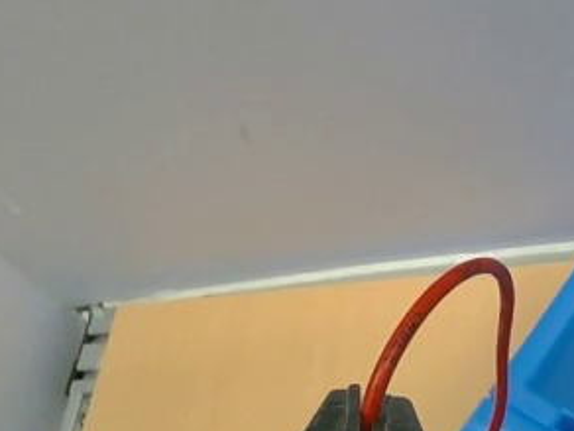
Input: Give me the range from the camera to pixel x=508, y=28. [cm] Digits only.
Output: 34.9
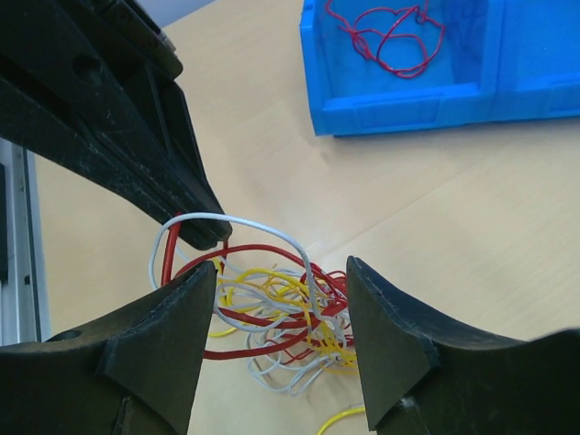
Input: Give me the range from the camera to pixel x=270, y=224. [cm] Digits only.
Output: 33.7
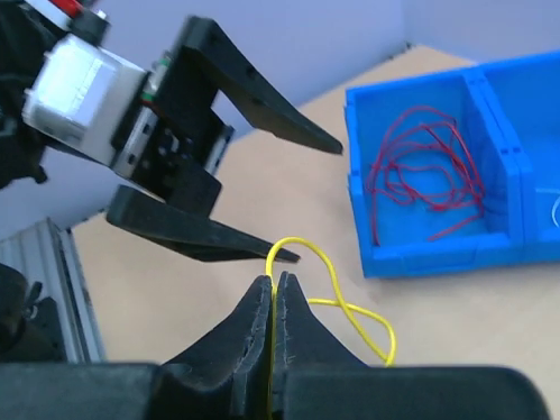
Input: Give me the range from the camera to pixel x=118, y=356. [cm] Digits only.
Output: 48.9
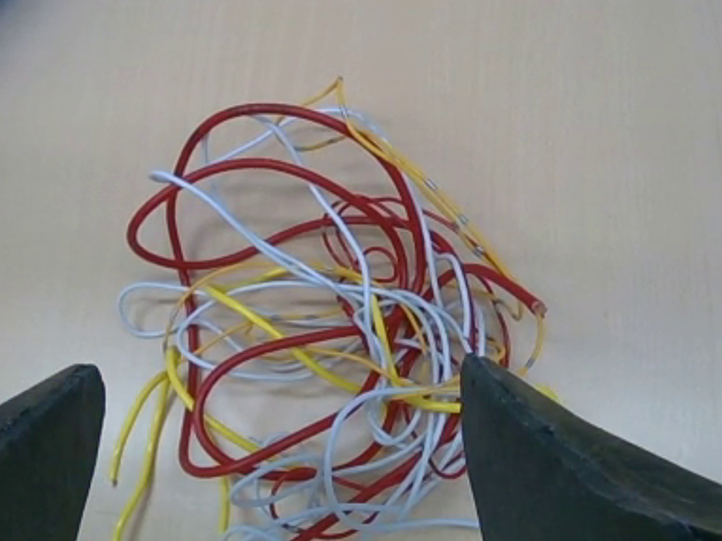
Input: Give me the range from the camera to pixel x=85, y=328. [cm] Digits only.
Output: 27.1
